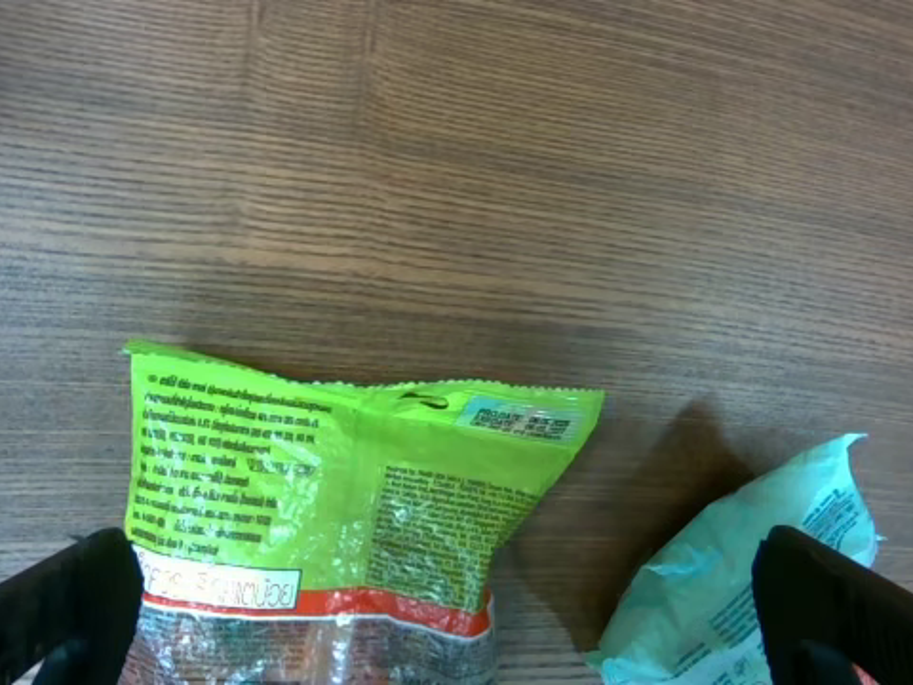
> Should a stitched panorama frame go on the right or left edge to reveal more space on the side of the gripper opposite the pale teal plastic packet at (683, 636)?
Left
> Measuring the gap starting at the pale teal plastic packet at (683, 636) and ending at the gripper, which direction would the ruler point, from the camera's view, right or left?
Left
